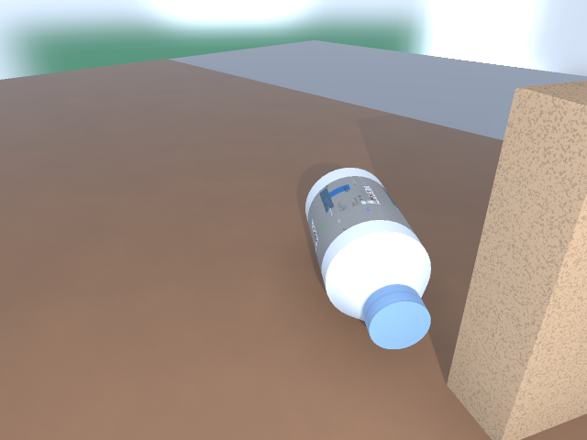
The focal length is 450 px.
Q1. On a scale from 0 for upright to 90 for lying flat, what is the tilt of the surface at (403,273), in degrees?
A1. 51

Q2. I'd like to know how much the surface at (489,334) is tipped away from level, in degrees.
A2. 90

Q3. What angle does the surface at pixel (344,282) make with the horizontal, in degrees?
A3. 77

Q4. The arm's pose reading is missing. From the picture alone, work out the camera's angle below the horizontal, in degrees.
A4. 29

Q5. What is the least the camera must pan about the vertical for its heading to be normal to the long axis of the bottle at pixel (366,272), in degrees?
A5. 84

